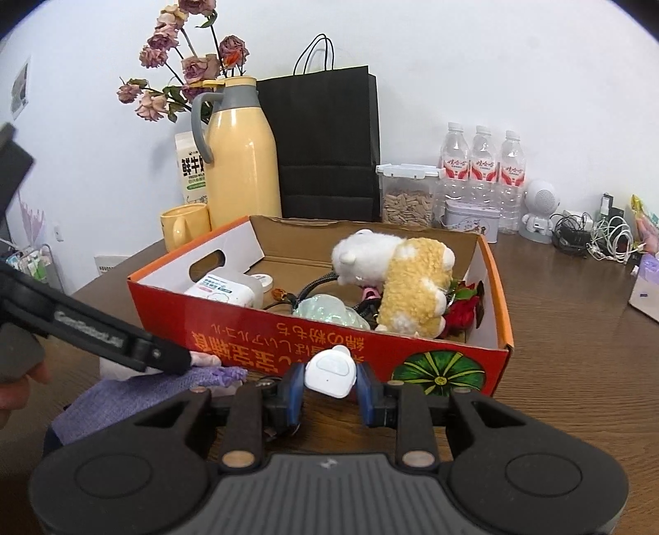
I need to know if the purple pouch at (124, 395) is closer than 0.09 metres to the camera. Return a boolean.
False
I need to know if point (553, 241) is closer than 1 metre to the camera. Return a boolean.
True
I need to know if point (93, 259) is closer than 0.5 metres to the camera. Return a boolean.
False
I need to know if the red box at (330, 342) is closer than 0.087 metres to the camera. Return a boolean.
False
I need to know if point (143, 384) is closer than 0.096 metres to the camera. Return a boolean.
False
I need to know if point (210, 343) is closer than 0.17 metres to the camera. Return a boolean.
False
